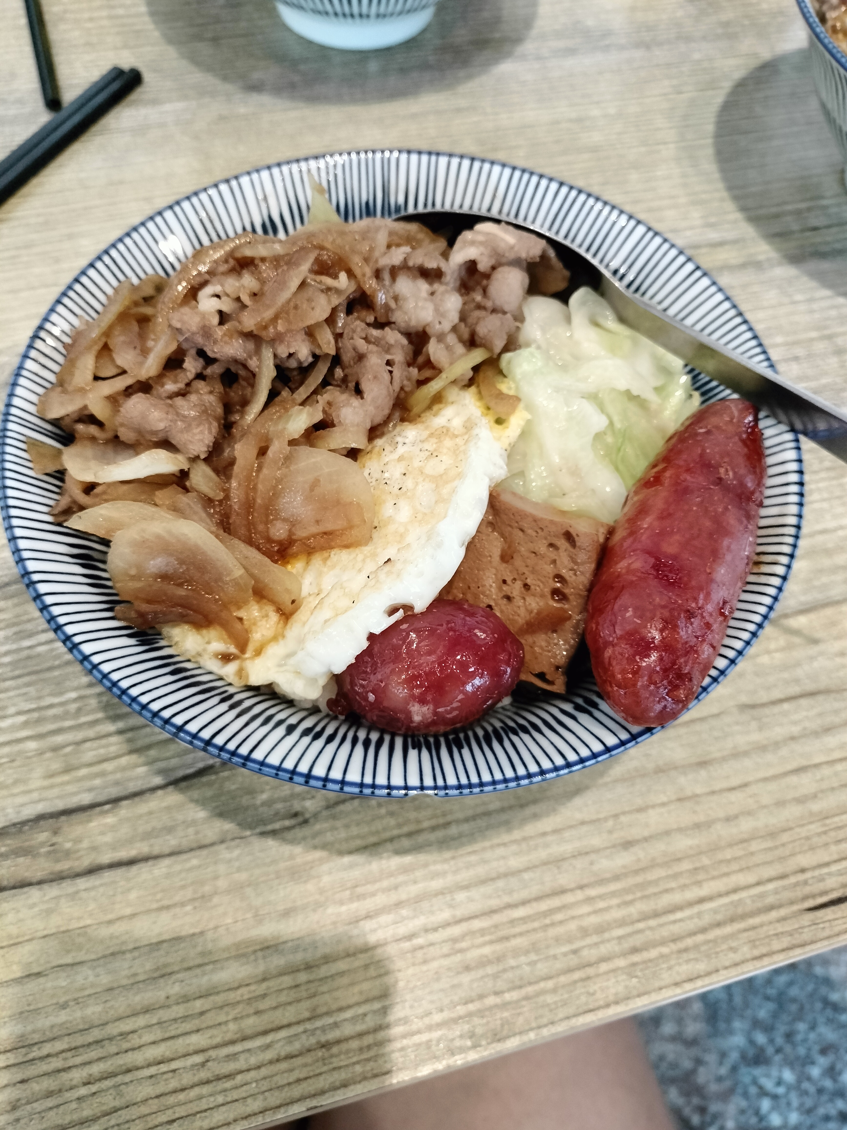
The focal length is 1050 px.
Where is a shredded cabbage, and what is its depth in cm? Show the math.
Pixel: (591, 405)
Edges: (586, 287), (593, 515)
Apparent span = sqrt((593 - 586)**2 + (515 - 287)**2) = 228 px
Physical span ~ 6.8 cm
Depth = focal length * physical span / apparent span = 1050 * 6.8 / 228 = 31.3 cm
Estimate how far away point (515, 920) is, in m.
0.259
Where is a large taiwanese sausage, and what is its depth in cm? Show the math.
Pixel: (678, 565)
Edges: (626, 719), (734, 400)
Apparent span = sqrt((734 - 626)**2 + (719 - 400)**2) = 337 px
Physical span ~ 8.0 cm
Depth = focal length * physical span / apparent span = 1050 * 8.0 / 337 = 24.9 cm
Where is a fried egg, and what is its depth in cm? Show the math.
Pixel: (382, 570)
Edges: (243, 685), (517, 410)
Apparent span = sqrt((517 - 243)**2 + (685 - 410)**2) = 388 px
Physical span ~ 9.7 cm
Depth = focal length * physical span / apparent span = 1050 * 9.7 / 388 = 26.2 cm
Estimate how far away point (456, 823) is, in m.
0.271
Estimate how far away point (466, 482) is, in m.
0.263
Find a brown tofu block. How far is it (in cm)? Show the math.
Pixel: (532, 579)
Edges: (509, 491), (557, 689)
Apparent span = sqrt((557 - 509)**2 + (689 - 491)**2) = 204 px
Physical span ~ 5.3 cm
Depth = focal length * physical span / apparent span = 1050 * 5.3 / 204 = 27.3 cm
